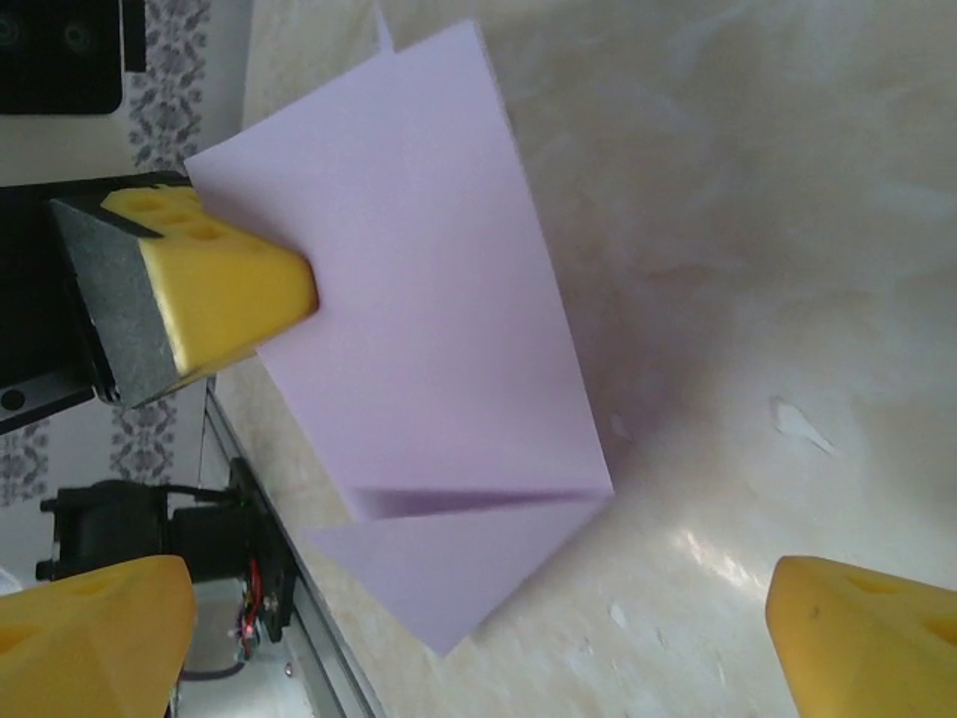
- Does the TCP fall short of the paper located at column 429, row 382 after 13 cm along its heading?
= No.
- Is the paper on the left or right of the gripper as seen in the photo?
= left
